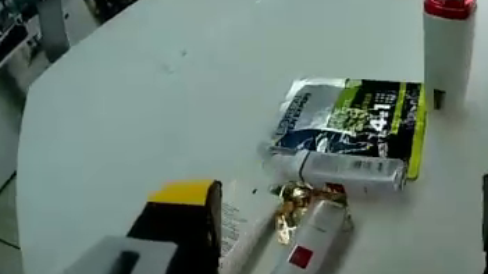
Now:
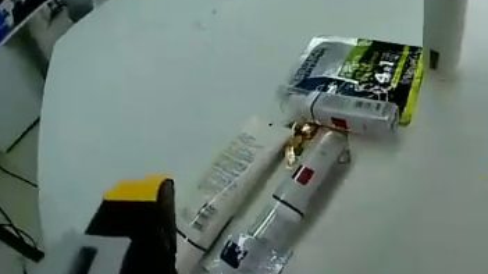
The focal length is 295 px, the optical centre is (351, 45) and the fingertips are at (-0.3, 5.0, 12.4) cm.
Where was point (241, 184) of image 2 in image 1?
[229, 266]
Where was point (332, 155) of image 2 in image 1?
[332, 229]
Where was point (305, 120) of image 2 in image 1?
[294, 184]
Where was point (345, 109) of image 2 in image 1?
[341, 171]
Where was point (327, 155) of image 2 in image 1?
[325, 231]
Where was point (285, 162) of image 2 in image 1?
[277, 235]
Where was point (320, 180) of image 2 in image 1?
[320, 261]
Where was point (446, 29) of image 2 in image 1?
[452, 65]
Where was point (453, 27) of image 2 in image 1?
[460, 61]
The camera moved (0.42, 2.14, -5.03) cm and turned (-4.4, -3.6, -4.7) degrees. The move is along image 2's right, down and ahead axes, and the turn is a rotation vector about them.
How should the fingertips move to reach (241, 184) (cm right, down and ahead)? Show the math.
Same point in image 1: (229, 266)
Lens distortion: too large to triangulate
Depth by eye ~ 23.2 cm
Right of the camera ~ -9.9 cm
Down from the camera ~ 12.6 cm
From the fingertips = (right, down, depth) - fingertips = (-9.9, 12.6, 23.2) - (-0.3, 5.0, 12.4) = (-9.6, 7.6, 10.8) cm
Between the fingers? no
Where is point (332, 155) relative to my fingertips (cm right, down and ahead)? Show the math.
Same point in image 1: (332, 229)
Lens distortion: too large to triangulate
Depth by eye ~ 24.4 cm
Right of the camera ~ -1.6 cm
Down from the camera ~ 9.5 cm
From the fingertips = (right, down, depth) - fingertips = (-1.6, 9.5, 24.4) - (-0.3, 5.0, 12.4) = (-1.3, 4.5, 12.0) cm
Between the fingers? no
